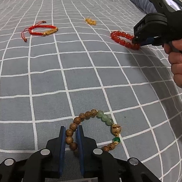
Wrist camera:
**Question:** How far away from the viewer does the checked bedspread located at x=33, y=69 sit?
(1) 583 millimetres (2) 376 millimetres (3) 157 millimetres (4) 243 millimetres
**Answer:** (3)

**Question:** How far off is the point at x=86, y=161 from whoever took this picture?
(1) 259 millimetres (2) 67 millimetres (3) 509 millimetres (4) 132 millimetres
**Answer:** (2)

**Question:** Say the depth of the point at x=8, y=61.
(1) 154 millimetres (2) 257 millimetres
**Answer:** (1)

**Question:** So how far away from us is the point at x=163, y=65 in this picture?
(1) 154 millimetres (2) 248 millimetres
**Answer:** (2)

